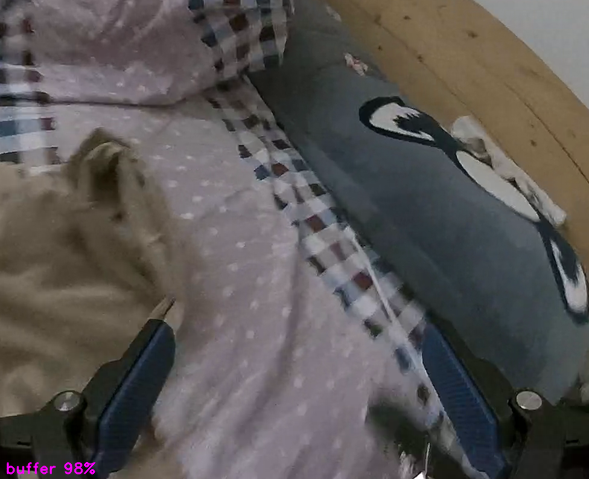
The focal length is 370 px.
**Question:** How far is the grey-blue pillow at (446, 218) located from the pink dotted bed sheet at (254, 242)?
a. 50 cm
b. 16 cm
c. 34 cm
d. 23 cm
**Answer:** d

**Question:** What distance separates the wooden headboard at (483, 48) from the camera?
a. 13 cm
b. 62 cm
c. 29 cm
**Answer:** b

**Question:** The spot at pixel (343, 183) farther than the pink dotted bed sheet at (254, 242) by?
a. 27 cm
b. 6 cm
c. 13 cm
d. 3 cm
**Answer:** c

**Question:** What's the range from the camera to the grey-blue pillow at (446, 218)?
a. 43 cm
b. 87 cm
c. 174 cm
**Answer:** a

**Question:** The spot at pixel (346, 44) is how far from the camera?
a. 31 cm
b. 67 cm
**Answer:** b

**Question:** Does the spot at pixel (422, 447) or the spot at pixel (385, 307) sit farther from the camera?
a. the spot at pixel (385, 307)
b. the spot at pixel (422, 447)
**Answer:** a

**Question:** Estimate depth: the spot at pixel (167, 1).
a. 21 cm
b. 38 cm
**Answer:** b

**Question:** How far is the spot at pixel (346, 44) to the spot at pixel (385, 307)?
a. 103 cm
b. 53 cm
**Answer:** b

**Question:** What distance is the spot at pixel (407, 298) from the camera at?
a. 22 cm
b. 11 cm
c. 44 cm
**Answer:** c

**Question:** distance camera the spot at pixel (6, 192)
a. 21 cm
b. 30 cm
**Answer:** a

